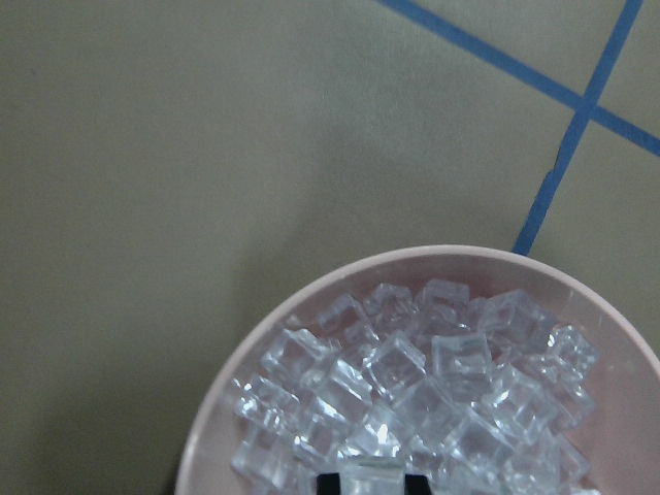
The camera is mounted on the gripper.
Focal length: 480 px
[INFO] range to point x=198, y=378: 26 centimeters
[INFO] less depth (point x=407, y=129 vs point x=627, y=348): point x=627, y=348
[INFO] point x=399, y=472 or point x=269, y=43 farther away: point x=269, y=43
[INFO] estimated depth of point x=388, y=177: 28 centimeters
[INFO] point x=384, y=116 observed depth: 28 centimeters
